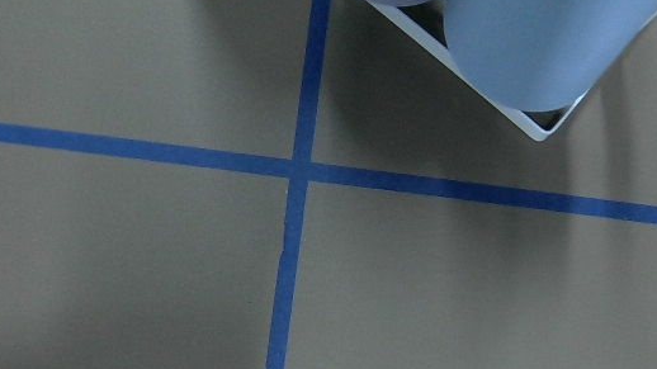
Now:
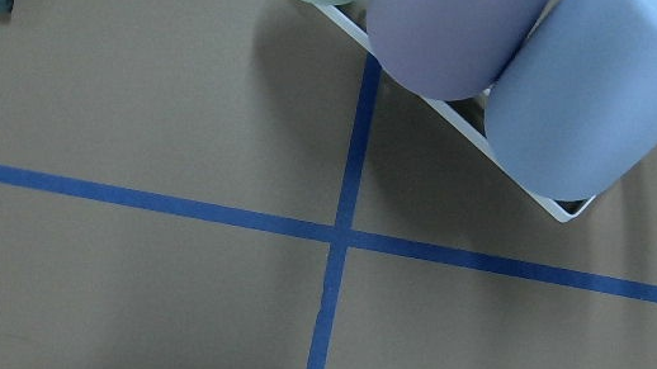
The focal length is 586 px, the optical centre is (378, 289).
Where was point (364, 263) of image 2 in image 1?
[327, 197]
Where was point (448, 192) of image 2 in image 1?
[413, 115]
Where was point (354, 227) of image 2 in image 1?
[314, 159]
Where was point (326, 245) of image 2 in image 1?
[285, 180]
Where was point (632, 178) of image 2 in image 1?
[611, 87]
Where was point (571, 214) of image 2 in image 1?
[546, 131]
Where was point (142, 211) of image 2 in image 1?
[84, 154]
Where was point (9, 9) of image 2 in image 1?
out of view
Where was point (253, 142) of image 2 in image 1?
[198, 72]
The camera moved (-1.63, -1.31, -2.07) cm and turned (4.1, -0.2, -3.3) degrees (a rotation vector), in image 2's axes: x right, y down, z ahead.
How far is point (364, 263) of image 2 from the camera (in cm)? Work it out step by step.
Same point in image 1: (327, 197)
Lens distortion: small
With the camera's turn undone = (327, 197) rotated by (-4.1, 0.2, 3.3) degrees = (334, 237)
Disparity in x = 334 − 364 = -30 px
Pixels from centre = 334 − 378 = -44 px
Depth = (focal length × move right − pixels from centre × move ahead) / disparity = (586 × (-1.63) − (-44) × (-2.07)) / (-30) = (-955.18 − 91.08) / (-30) = -1046.26 / (-30) = 34.9 cm
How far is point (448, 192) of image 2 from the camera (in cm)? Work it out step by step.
Same point in image 1: (413, 115)
Lens distortion: small
With the camera's turn undone = (413, 115) rotated by (-4.1, 0.2, 3.3) degrees = (423, 162)
Disparity in y = 162 − 192 = -30 px
Pixels from centre = 162 − 289 = -127 px
Depth = (focal length × move down − pixels from centre × move ahead) / disparity = (586 × (-1.31) − (-127) × (-2.07)) / (-30) = (-767.66 − 262.89) / (-30) = -1030.55 / (-30) = 34.4 cm
